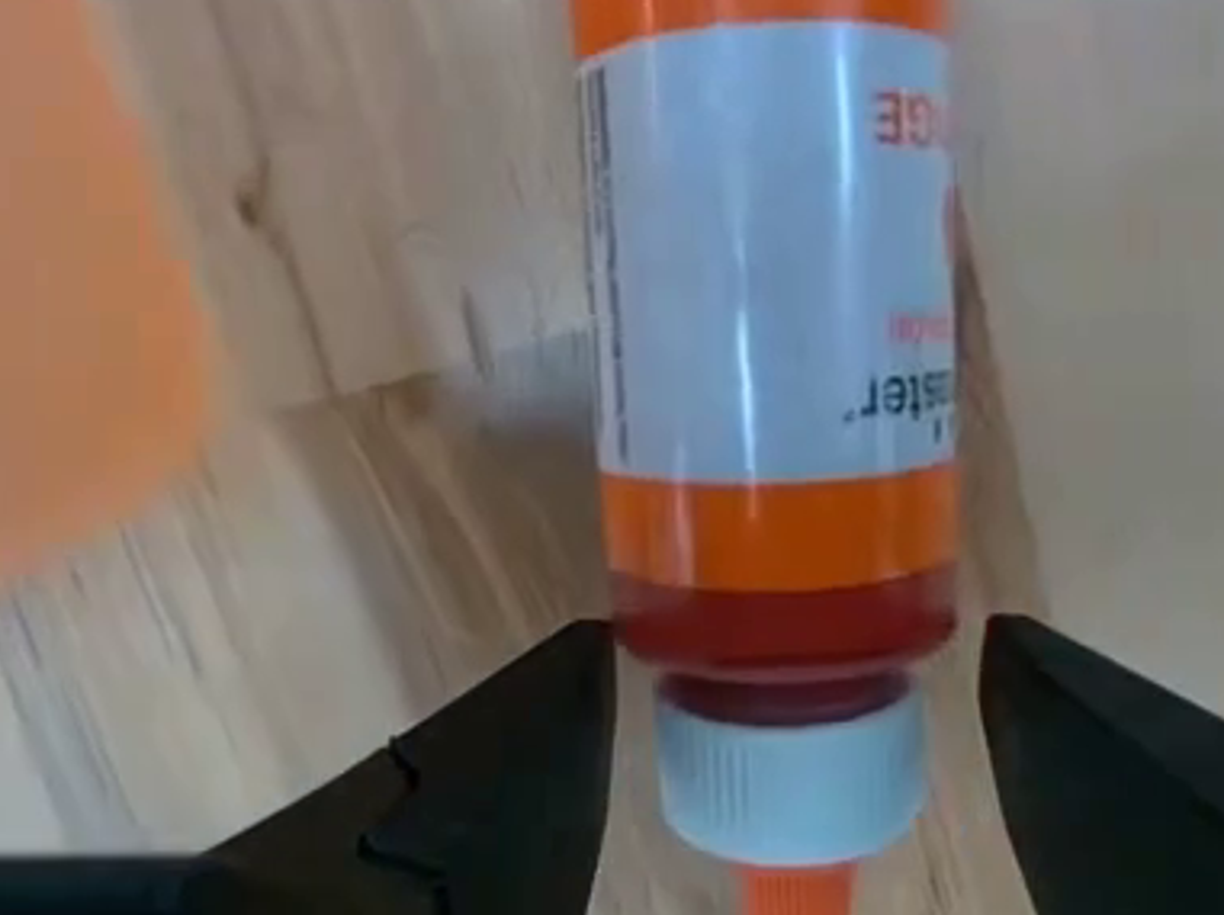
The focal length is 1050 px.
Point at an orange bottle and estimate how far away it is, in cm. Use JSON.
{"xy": [769, 354], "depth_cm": 8.9}
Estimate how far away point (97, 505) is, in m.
0.127
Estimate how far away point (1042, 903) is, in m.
0.091
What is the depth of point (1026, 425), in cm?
11.7
